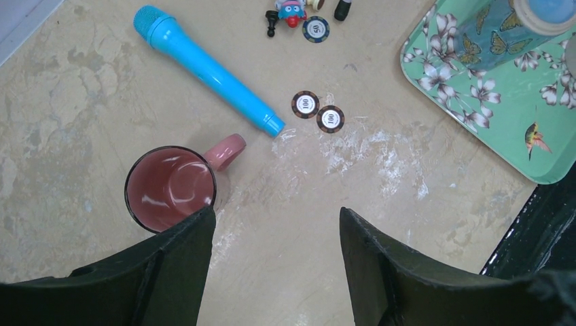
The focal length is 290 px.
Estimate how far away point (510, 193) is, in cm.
43.4
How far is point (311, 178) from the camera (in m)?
0.410
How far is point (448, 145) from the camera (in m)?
0.431
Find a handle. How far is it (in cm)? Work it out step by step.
Pixel: (225, 152)
Opposite edges: (210, 165), (243, 139)
Span in the image = sqrt((243 - 210)**2 + (165 - 139)**2) = 42 px
Physical span ~ 4.2 cm
Distance = focal length * physical span / span in the image = 290 * 4.2 / 42 = 29.0 cm
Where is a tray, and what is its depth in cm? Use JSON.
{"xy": [511, 102], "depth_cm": 43.9}
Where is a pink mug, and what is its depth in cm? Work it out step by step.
Pixel: (155, 203)
Opposite edges: (126, 203), (233, 160)
Span in the image = sqrt((233 - 126)**2 + (203 - 160)**2) = 115 px
Physical span ~ 11.1 cm
Distance = focal length * physical span / span in the image = 290 * 11.1 / 115 = 28.0 cm
